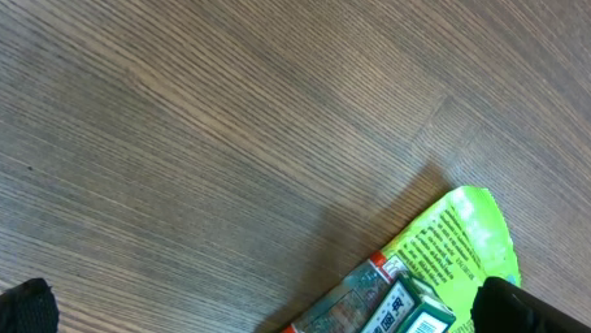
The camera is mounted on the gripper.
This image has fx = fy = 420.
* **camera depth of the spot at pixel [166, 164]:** 22.2cm.
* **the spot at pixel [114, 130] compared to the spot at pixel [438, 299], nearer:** The spot at pixel [114, 130].
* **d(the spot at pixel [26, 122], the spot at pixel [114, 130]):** 4.0cm.
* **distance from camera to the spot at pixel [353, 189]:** 26.6cm.
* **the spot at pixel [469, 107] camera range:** 27.6cm.
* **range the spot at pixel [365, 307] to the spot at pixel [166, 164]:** 15.7cm.
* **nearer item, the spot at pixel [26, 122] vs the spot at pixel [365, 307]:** The spot at pixel [26, 122].
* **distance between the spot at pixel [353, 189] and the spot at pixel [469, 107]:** 9.2cm.
